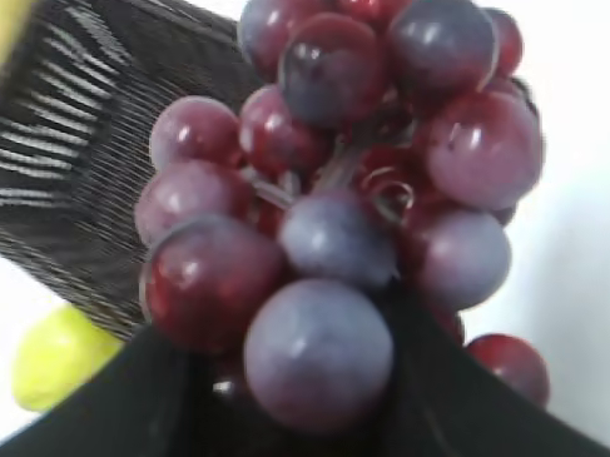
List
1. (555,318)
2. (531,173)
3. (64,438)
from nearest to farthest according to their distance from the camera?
(64,438)
(531,173)
(555,318)

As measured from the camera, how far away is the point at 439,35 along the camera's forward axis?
0.10 metres

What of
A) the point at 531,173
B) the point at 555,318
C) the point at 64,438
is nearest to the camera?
the point at 64,438

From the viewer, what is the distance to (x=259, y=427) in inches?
3.69

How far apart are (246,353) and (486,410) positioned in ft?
0.10

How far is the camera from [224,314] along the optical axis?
0.08m

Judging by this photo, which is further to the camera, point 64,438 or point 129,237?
point 129,237

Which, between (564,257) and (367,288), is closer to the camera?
(367,288)

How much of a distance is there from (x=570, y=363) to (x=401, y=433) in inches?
13.95

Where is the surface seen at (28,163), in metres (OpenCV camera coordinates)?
(-0.193, -0.045, 0.425)

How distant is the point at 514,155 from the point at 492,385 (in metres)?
0.04

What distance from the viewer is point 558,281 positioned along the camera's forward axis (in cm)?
40.0

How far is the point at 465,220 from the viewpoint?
0.10m

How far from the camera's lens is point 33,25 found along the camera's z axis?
0.39 metres

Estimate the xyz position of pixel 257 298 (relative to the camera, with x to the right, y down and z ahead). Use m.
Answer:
(-0.007, 0.010, 0.087)

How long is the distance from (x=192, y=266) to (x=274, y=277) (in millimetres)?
13

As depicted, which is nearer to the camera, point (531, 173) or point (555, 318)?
point (531, 173)

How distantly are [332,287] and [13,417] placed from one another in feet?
1.55

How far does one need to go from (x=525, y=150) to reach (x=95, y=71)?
1.348 ft

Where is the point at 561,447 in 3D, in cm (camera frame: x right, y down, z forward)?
(2.6, 2.2, 6.5)

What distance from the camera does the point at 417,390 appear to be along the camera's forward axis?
0.08 metres

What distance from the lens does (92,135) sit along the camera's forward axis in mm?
459

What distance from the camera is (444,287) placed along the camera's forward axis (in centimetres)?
10.4
